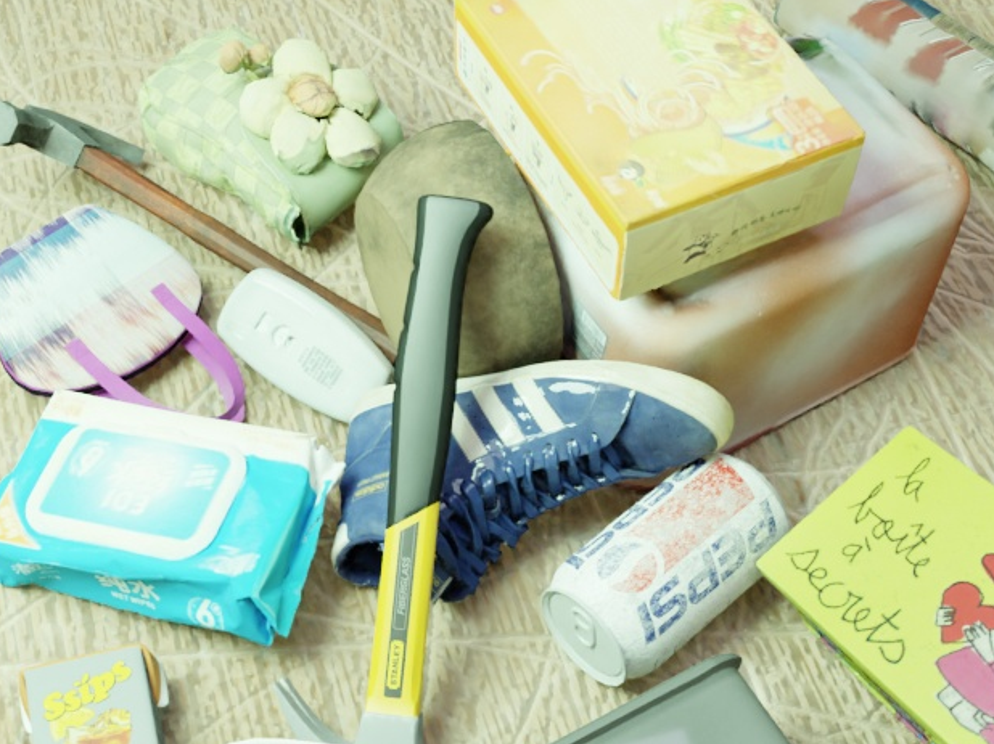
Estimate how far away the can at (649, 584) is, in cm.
83.5
